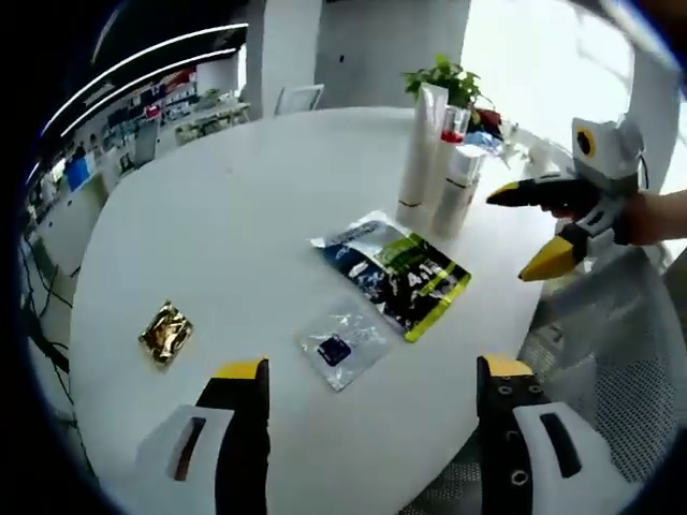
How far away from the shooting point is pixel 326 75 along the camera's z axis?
2374mm

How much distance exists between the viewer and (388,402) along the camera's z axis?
15.3cm

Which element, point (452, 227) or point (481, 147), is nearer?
point (452, 227)

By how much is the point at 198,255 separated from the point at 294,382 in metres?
0.204

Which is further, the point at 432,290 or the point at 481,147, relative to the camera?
the point at 481,147

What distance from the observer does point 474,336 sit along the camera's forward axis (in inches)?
7.84

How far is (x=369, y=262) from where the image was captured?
0.815 ft

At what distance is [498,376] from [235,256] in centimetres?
27.3

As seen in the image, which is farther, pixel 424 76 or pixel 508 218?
pixel 424 76

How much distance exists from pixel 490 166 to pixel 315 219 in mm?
599

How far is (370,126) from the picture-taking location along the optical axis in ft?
2.441

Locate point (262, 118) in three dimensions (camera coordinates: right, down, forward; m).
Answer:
(-1.177, -1.650, 2.008)

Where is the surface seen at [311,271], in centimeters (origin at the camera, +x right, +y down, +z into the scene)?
(-5.7, 0.9, 23.6)

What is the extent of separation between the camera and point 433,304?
8.63 inches

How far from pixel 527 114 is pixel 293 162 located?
2310 millimetres

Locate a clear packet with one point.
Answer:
(344, 344)

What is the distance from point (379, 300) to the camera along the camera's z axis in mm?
217

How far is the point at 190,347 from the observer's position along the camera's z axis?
6.13 inches

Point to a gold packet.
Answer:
(166, 333)

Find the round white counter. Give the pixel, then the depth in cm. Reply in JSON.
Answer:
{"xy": [248, 215], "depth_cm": 29.6}
